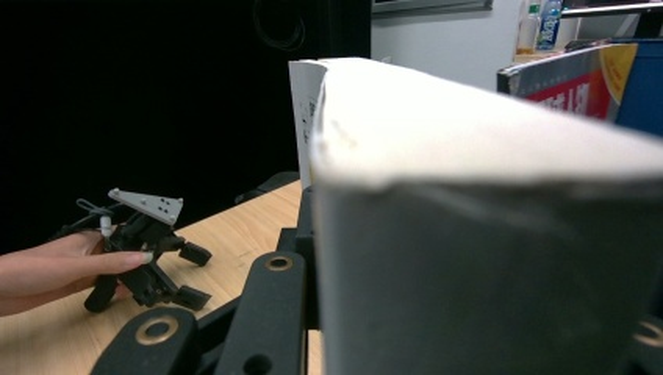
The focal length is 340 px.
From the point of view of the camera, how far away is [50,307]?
43.8cm

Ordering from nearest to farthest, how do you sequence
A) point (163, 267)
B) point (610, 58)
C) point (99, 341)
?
point (610, 58) → point (99, 341) → point (163, 267)

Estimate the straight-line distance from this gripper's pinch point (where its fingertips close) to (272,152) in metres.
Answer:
1.70

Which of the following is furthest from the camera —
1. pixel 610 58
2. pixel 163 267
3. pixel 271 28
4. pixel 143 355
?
pixel 271 28

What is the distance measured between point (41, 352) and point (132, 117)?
106.9 cm

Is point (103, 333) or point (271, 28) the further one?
point (271, 28)

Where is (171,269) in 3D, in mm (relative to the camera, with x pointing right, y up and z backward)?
(-230, -119, -490)

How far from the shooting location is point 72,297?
451mm

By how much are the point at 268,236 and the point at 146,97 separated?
1.01 metres

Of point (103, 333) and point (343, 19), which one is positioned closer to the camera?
point (103, 333)

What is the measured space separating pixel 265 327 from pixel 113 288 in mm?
446

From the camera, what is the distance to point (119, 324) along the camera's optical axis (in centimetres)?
40.1

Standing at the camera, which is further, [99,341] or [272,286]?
[99,341]

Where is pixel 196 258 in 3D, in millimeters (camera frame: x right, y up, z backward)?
(-188, -100, -477)

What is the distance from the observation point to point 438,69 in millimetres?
1547

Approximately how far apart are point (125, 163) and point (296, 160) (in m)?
0.85

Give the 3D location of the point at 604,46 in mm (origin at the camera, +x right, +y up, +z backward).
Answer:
(217, 112, -267)

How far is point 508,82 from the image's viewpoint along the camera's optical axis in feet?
0.53

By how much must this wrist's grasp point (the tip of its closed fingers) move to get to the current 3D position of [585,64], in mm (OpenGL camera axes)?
(172, 94, -127)

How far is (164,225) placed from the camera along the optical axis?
1.284ft

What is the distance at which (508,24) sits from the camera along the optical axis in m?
1.28

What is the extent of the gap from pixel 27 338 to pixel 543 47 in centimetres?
171.6

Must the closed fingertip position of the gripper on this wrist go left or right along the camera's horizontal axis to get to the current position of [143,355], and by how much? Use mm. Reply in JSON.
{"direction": "left", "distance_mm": 40}

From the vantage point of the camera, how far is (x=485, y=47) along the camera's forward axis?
137.0 cm

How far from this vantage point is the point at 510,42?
130.1 cm

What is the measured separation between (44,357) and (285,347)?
46.1 cm

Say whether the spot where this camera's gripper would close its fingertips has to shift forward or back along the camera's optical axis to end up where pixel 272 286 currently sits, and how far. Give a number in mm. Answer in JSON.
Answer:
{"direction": "back", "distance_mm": 40}
